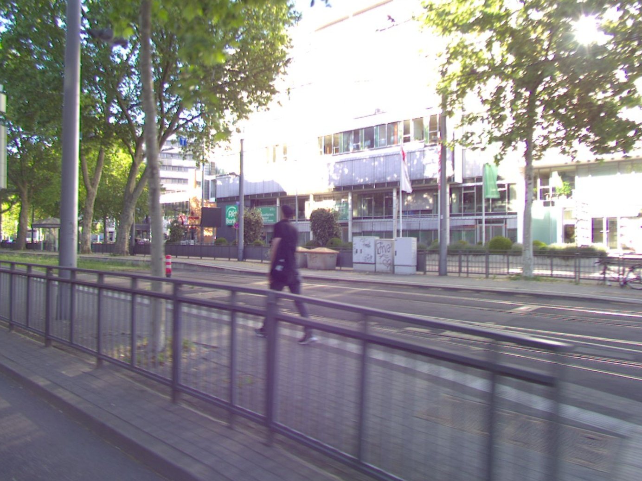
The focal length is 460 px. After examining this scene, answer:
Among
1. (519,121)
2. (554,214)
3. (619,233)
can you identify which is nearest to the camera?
(519,121)

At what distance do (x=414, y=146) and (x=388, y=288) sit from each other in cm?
3221

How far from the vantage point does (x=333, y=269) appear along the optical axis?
20669 millimetres

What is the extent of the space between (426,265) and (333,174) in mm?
32786

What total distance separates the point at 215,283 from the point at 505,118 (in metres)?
10.9

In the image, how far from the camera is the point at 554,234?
37746mm

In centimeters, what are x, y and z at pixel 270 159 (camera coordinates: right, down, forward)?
(-619, -970, 5641)

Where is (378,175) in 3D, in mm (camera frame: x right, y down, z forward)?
(5703, -6353, 46331)

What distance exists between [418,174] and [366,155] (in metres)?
6.40

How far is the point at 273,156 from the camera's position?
5856 centimetres

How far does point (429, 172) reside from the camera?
140 feet

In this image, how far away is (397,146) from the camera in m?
44.9

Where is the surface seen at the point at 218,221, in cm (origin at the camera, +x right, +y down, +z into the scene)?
(-1125, -199, 5048)

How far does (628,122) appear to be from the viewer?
15.2 m

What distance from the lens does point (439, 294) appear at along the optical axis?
12683 mm

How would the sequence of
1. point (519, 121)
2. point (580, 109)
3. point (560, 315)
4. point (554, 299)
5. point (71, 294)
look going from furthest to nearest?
point (519, 121) > point (580, 109) > point (554, 299) > point (71, 294) > point (560, 315)

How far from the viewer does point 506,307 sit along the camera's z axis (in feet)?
33.6

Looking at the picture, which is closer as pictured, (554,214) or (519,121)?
(519,121)

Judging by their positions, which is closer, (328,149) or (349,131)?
(349,131)

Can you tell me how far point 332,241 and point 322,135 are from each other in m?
15.9

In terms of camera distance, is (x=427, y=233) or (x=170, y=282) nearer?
(x=170, y=282)

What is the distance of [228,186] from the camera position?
6171 centimetres

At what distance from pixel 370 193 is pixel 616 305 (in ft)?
127
